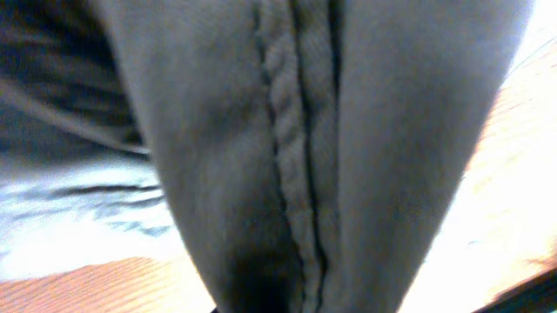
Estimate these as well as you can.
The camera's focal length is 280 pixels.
depth from camera for pixel [524, 159]
(in centimetres) Use a full sentence.
Pixel [524, 159] lies at roughly 22.8cm from the camera.
Estimate the distance that separates pixel [533, 83] and pixel [522, 285]. (in centimetres) Use a full sentence.
The distance of pixel [533, 83] from pixel [522, 285] is about 24.8cm.
Checking: how far is pixel [533, 167] from my camera right now? (in centimetres) Use a full sentence.
The z-distance from the camera to pixel [533, 167] is 23.4cm.
